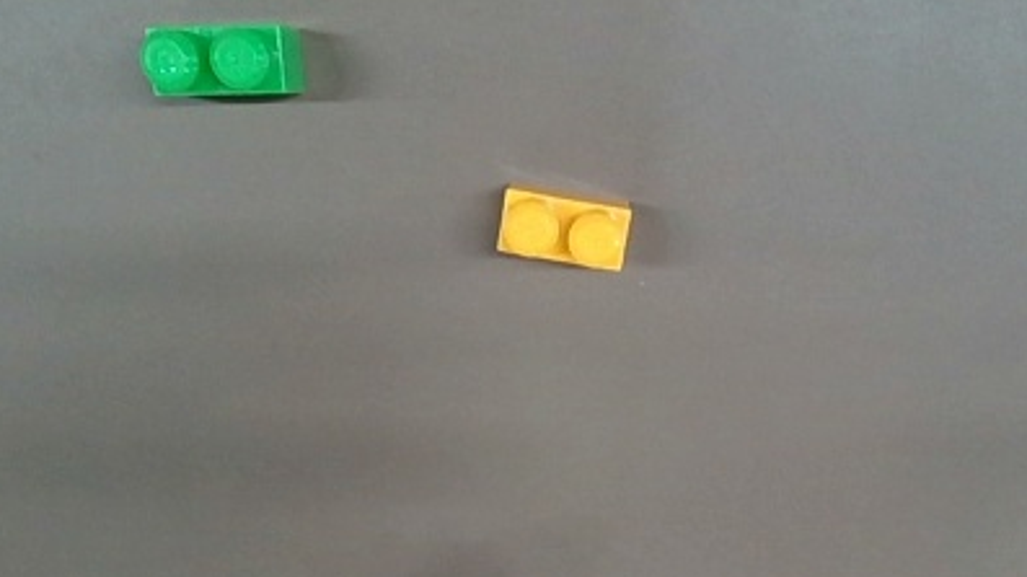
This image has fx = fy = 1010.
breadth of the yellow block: 1.2 inches.
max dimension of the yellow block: 2.4 inches.
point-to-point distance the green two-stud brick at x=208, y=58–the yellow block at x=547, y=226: 6.8 inches.
